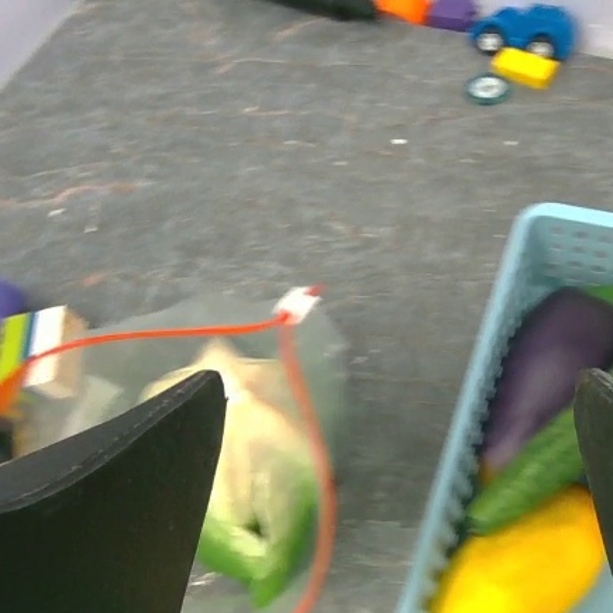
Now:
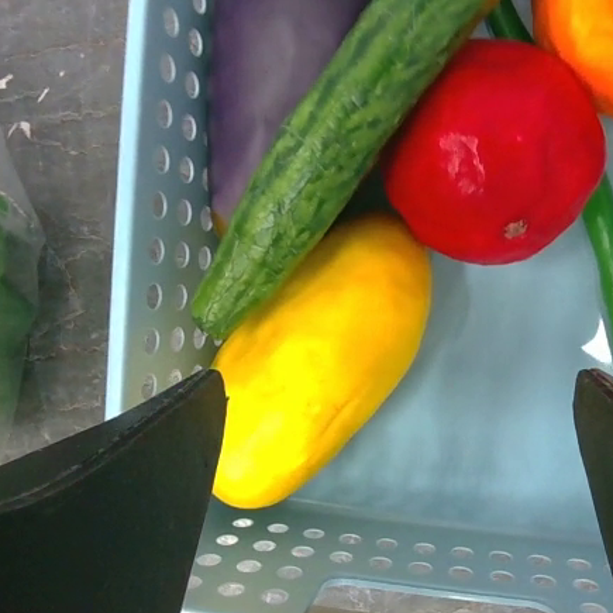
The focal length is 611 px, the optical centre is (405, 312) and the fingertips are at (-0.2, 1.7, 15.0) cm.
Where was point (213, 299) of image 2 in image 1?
[490, 507]
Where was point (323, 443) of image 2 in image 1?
out of view
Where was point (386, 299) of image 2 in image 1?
[585, 540]
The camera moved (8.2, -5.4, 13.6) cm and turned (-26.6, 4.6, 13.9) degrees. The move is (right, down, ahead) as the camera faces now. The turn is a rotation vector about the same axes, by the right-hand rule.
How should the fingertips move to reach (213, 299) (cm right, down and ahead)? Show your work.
Same point in image 1: (490, 507)
Lens distortion: small
Corrected for the turn = (490, 507) rotated by (26.6, -4.6, -13.9) degrees = (447, 199)
Shift in x = 447 − 213 = 234 px
Pixels from centre = 447 − 405 = 42 px
Depth = (focal length × move right − pixels from centre × move ahead) ÷ shift = (611 × 8.2 − 42 × 13.6) ÷ 234 = (5010.2 − 571.2) ÷ 234 = 4439 ÷ 234 = 19.0 cm
Right of the camera = (x − centre x) × depth ÷ focal length = (213 − 405) × 19.0 ÷ 611 = -6.0 cm
Down from the camera = (y − centre y) × depth ÷ focal length = (299 − 312) × 19.0 ÷ 611 = -0.4 cm
From the fingertips = (right, down, depth) − fingertips = (-6.0, -0.4, 19.0) − (-0.2, 1.7, 15.0) = (-5.8, -2.1, 4.0) cm
Between the fingers? no
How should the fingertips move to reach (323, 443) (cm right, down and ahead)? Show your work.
Same point in image 1: out of view, so can't triangulate
Depth by eye ≈ 20.8 cm
Right of the camera = (x − centre x) × depth ÷ focal length = (323 − 405) × 20.8 ÷ 611 = -2.8 cm
Down from the camera = (y − centre y) × depth ÷ focal length = (443 − 312) × 20.8 ÷ 611 = 4.5 cm
From the fingertips = (right, down, depth) − fingertips = (-2.8, 4.5, 20.8) − (-0.2, 1.7, 15.0) = (-2.6, 2.8, 5.8) cm
Between the fingers? no
